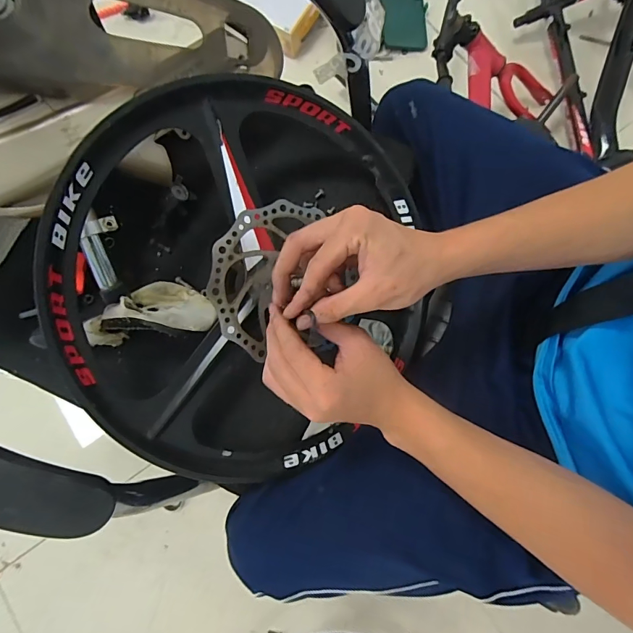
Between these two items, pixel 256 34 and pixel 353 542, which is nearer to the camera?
pixel 353 542

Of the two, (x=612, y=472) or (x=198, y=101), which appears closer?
(x=612, y=472)

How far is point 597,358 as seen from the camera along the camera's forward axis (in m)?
0.352

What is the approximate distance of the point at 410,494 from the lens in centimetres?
39.9

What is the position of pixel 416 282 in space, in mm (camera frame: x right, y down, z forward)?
(74, -25, 299)

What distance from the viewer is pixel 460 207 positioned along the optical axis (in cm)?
53.4

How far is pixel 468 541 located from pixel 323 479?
14.7 cm

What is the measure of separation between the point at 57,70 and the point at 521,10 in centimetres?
152.6

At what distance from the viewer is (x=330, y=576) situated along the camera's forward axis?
0.393 metres

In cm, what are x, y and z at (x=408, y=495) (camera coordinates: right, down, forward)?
(9.1, 17.6, 39.9)

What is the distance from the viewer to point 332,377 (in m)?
0.305

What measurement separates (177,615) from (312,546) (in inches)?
26.42

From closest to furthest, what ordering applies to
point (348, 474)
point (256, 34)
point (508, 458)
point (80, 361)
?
point (508, 458)
point (80, 361)
point (348, 474)
point (256, 34)

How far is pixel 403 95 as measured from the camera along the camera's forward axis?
0.566 meters

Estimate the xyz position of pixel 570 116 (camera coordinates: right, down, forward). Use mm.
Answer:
(611, -480, 974)

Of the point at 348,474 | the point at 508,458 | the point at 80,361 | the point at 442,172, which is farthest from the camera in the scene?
the point at 442,172

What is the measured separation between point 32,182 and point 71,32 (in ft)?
0.466

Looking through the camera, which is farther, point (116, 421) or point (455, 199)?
point (455, 199)

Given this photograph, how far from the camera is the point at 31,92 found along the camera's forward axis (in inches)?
14.75

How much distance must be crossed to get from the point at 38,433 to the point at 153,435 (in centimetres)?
74.7

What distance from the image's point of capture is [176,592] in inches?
33.88

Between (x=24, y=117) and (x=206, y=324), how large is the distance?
25.4 cm

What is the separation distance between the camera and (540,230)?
1.000 feet
